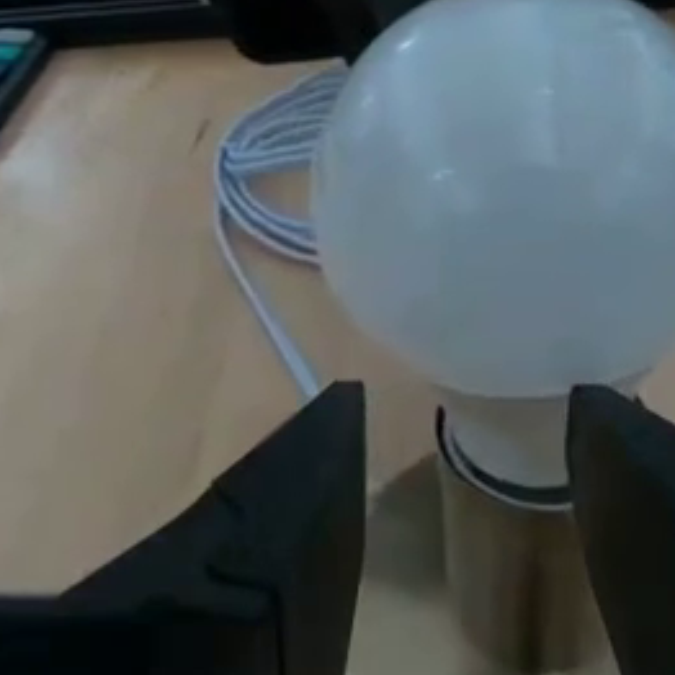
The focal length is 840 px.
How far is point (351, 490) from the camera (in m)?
0.087
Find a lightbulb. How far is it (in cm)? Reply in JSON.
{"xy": [529, 171], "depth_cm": 9.5}
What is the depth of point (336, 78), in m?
0.429
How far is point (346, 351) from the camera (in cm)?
28.8
